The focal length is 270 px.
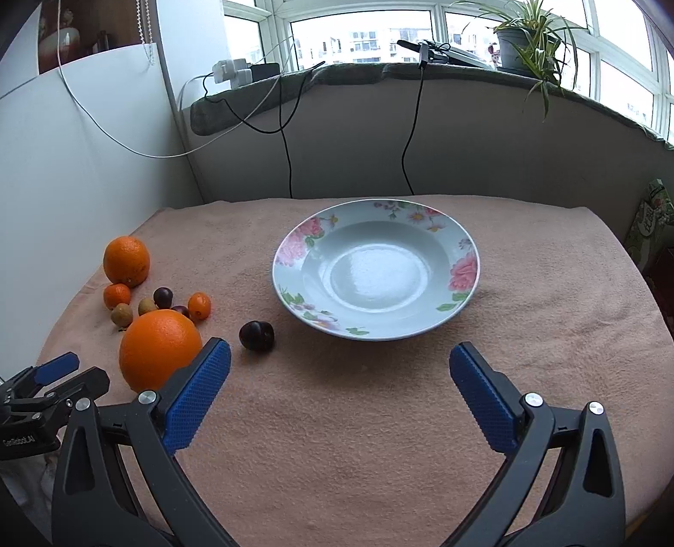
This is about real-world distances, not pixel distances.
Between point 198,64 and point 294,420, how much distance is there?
0.775 metres

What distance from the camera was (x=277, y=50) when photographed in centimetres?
85.0

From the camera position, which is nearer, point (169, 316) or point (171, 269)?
point (169, 316)

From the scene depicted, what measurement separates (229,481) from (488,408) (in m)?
0.158

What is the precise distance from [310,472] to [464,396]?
104mm

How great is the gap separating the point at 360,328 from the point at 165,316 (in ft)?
0.474

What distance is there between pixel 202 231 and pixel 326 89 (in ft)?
1.042

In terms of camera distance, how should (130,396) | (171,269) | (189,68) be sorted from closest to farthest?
(130,396)
(171,269)
(189,68)

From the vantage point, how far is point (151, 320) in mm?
159

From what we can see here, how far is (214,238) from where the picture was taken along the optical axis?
339mm

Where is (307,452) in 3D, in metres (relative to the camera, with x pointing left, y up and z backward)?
(0.018, -0.111, -0.136)

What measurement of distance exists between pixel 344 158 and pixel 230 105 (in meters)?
0.261

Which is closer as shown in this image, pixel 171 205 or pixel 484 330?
pixel 484 330

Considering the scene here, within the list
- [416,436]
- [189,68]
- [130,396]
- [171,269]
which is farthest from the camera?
[189,68]

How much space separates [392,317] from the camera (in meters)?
0.192

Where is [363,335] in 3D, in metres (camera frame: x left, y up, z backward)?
(-0.017, -0.039, -0.163)

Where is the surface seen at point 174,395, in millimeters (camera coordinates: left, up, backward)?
(51, -39, -66)

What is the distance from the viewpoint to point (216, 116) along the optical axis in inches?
17.35

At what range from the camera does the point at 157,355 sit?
0.480 feet

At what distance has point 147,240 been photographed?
0.379 m

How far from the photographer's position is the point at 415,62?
33.0 cm

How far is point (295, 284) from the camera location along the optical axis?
0.718 ft
